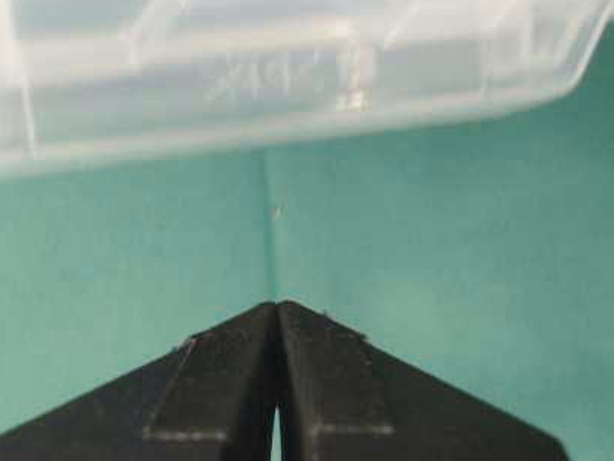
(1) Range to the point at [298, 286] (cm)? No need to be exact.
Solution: It's roughly 30cm from the lens.
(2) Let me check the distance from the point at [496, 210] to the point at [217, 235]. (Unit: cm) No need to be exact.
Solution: Somewhere around 9cm.
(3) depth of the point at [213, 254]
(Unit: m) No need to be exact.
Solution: About 0.29m.
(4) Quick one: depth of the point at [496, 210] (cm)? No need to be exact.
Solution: 31cm from the camera.
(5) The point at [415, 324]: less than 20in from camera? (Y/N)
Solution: Y
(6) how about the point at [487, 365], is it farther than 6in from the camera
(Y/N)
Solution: Y
